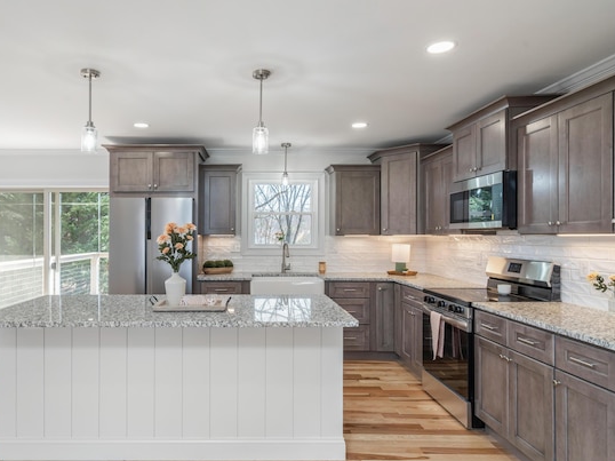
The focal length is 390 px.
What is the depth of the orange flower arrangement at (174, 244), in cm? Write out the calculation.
Edges: (173, 222), (173, 273)
Actual span ≈ 32.6 cm
Span in the image = 273 - 222 = 51 px
Distance = focal length × actual span / span in the image = 390 × 32.6 / 51 = 249.3 cm
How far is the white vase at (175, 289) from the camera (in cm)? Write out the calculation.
Edges: (175, 272), (175, 306)
Actual span ≈ 21.6 cm
Span in the image = 306 - 272 = 34 px
Distance = focal length × actual span / span in the image = 390 × 21.6 / 34 = 247.8 cm
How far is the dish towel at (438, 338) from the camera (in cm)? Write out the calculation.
Edges: (437, 312), (440, 357)
Actual span ≈ 36.4 cm
Span in the image = √((440 - 437)² + (357 - 312)²) = 45 px
Distance = focal length × actual span / span in the image = 390 × 36.4 / 45 = 315.5 cm
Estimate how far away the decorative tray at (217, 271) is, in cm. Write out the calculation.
Edges: (203, 271), (233, 270)
Actual span ≈ 35.8 cm
Span in the image = √((233 - 203)² + (271 - 270)²) = 30 px
Distance = focal length × actual span / span in the image = 390 × 35.8 / 30 = 465.4 cm
